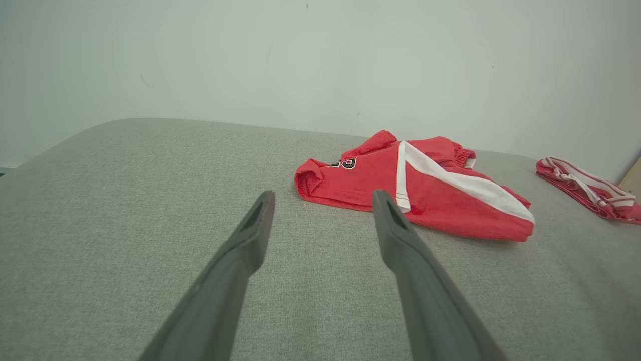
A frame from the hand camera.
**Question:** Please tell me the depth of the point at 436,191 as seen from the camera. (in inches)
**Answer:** The depth is 11.0 in.

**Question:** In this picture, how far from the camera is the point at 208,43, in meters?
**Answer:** About 0.577 m.

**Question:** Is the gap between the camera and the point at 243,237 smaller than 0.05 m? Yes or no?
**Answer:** no

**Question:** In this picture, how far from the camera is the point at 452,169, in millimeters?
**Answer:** I'd say 308 mm.

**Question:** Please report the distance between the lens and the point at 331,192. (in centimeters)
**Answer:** 27.3 cm, roughly.

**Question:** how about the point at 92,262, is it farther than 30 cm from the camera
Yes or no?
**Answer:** no

